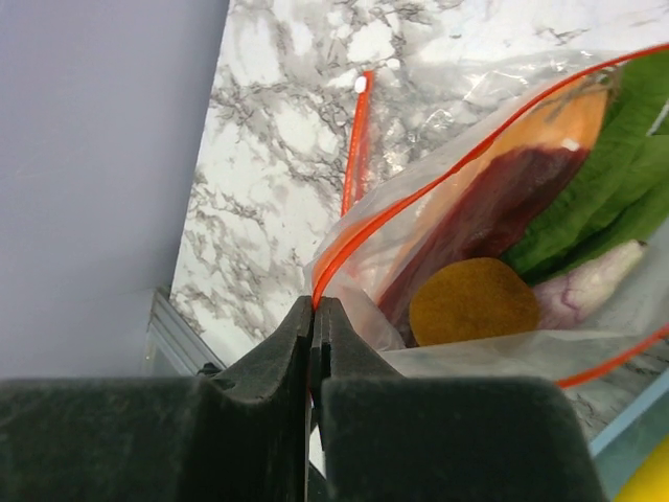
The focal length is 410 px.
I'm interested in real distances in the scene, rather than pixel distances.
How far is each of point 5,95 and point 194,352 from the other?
0.41 meters

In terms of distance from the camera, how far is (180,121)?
0.61 m

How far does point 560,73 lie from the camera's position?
0.29 meters

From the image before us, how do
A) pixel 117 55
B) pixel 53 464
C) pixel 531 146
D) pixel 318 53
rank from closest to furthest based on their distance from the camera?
1. pixel 53 464
2. pixel 531 146
3. pixel 318 53
4. pixel 117 55

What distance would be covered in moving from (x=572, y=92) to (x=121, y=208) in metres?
0.59

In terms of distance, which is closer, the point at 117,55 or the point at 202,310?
the point at 117,55

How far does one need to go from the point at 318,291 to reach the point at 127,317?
673 millimetres

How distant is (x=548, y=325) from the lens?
264 mm

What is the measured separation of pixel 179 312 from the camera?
67.6 cm

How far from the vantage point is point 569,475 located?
30 mm

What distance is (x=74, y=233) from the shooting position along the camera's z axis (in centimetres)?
58.2

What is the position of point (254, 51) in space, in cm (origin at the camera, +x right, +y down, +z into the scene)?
(-10.4, -25.4, 51.7)

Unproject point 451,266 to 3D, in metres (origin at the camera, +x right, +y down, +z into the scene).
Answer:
(0.074, 0.009, 0.267)

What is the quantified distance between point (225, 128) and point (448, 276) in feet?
1.38

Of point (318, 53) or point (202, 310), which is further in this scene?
point (202, 310)

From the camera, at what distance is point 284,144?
488 mm

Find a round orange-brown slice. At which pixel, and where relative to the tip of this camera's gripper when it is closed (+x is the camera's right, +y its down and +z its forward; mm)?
(470, 301), offset (91, 12, 110)

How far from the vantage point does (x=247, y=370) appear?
0.266 feet
